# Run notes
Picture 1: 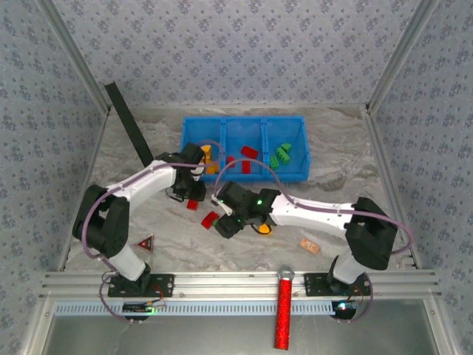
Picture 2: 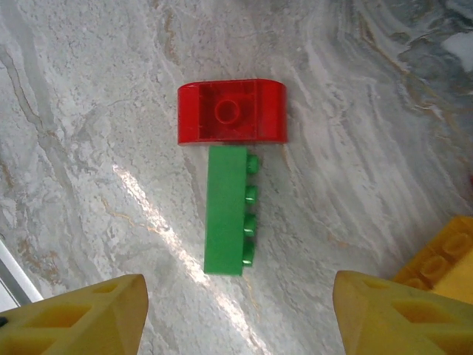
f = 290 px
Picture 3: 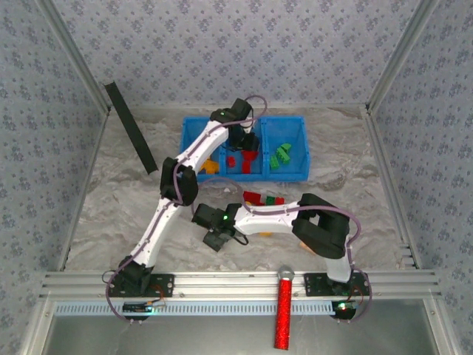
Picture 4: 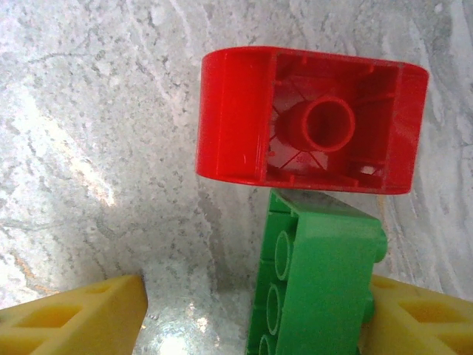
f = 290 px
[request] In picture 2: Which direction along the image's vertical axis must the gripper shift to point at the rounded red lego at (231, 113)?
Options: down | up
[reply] up
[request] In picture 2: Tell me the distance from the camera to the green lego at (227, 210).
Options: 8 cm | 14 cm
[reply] 14 cm
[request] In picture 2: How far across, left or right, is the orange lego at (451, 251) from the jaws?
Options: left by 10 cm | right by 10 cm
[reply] right by 10 cm
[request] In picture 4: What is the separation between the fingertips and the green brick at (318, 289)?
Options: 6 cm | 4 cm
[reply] 4 cm
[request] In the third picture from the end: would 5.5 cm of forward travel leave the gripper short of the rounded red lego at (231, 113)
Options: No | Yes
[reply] Yes
